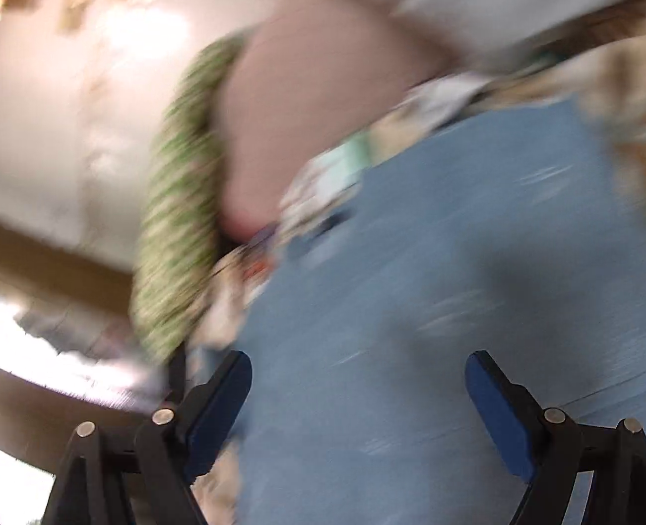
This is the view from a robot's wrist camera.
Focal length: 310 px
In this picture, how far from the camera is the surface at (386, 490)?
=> 7.3 in.
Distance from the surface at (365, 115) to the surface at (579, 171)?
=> 10.1 in.
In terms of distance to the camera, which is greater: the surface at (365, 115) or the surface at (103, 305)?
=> The surface at (103, 305).
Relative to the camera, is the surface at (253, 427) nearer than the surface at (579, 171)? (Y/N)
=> N.
